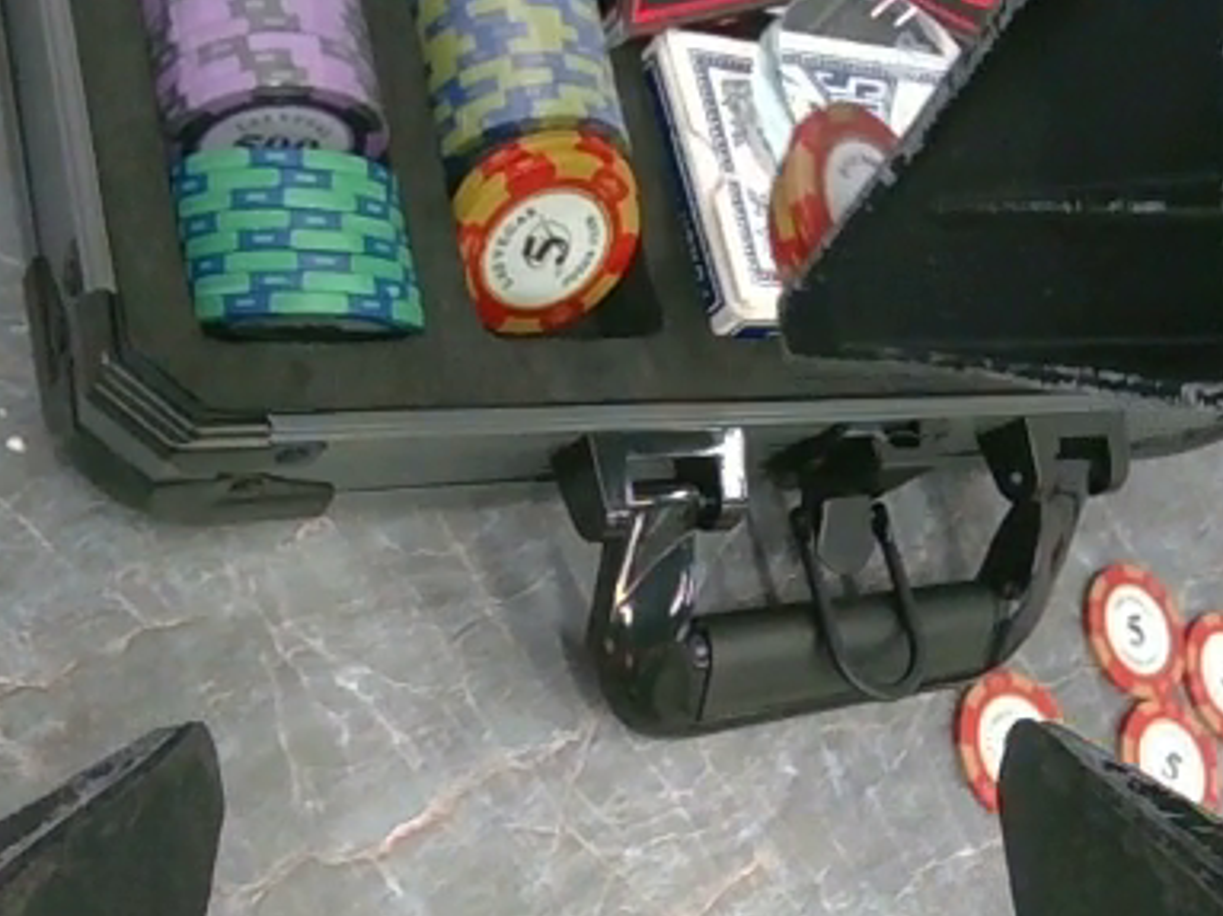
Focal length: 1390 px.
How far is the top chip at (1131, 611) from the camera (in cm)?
42.4
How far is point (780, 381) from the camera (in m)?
0.284
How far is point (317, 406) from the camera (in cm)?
23.1
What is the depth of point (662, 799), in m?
0.304
